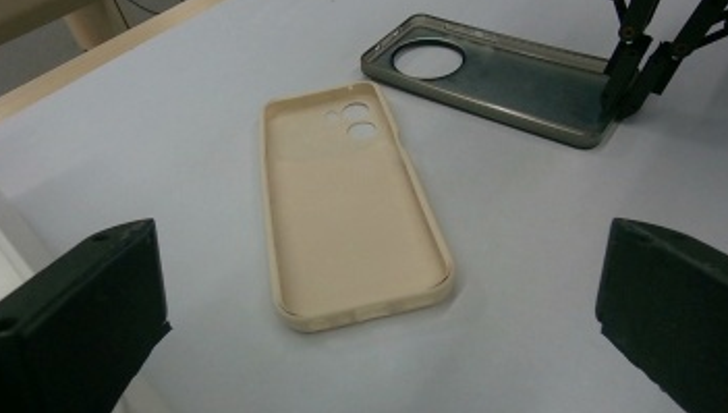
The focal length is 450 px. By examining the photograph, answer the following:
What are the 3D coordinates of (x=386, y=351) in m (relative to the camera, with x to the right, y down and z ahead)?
(0.009, 0.060, 0.188)

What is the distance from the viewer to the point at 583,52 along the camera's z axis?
1.053 ft

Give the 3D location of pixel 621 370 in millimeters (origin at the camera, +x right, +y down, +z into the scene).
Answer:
(98, 62, 175)

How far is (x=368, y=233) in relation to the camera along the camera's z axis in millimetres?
231

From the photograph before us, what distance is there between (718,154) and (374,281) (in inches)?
7.73

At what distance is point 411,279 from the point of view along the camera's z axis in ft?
0.690

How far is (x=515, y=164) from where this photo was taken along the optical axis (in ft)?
0.834

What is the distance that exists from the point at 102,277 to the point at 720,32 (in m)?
0.278

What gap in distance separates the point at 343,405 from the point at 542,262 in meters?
0.109

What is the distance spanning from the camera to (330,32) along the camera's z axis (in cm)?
38.2

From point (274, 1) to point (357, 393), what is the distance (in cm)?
39.1

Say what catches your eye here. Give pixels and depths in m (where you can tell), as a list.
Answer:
- grey see-through phone case (496,77)
- beige phone case (351,210): 0.242 m

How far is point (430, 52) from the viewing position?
342 millimetres

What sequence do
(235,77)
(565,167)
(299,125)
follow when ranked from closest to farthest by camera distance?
(565,167)
(299,125)
(235,77)

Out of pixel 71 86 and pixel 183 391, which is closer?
pixel 183 391

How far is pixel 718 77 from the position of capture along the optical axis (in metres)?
0.289

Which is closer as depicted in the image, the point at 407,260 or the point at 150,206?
the point at 407,260

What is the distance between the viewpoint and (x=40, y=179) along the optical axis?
0.288 metres
